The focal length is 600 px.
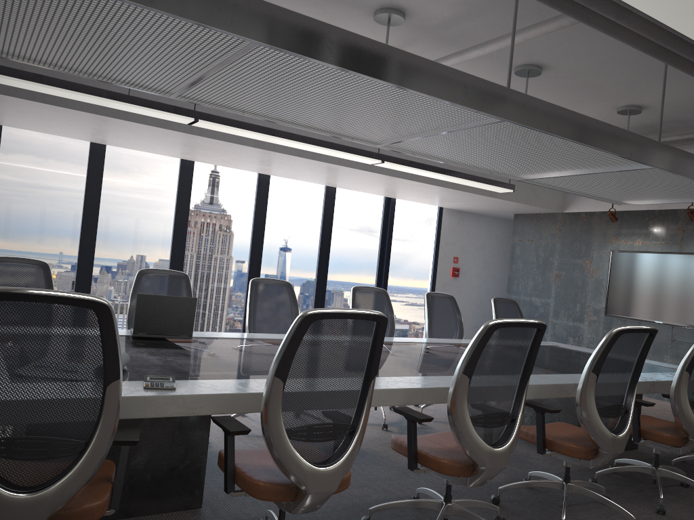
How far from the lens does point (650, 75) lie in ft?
18.0

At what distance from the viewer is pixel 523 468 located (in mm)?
4356

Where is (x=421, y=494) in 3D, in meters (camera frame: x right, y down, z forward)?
(0.45, 1.42, 3.62)

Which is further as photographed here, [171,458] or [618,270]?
[618,270]

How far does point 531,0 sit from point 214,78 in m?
2.39

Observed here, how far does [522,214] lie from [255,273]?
4629mm

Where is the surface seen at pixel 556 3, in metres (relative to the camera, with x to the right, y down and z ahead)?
(1.09, -1.34, 3.14)

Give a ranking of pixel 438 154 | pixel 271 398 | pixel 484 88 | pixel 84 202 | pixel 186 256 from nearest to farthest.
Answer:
pixel 271 398 → pixel 484 88 → pixel 438 154 → pixel 84 202 → pixel 186 256

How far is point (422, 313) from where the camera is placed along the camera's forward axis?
10.5 m

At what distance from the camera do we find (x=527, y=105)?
369 centimetres

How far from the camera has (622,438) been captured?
3341 millimetres

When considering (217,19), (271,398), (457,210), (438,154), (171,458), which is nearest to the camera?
(271,398)

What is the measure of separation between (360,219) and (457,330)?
405 centimetres

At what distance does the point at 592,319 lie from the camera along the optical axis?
8.87 m

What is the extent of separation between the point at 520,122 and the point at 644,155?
132cm

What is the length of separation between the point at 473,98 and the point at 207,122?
2662mm

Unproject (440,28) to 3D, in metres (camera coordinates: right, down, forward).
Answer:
(0.77, -1.90, 4.94)

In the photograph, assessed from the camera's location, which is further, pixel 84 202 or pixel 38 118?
pixel 84 202

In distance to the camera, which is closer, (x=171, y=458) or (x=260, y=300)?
(x=171, y=458)

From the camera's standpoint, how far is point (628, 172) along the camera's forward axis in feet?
16.0

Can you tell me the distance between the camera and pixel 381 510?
3.07 m

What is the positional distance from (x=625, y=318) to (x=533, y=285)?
1.78 meters

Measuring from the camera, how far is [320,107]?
3.83 metres
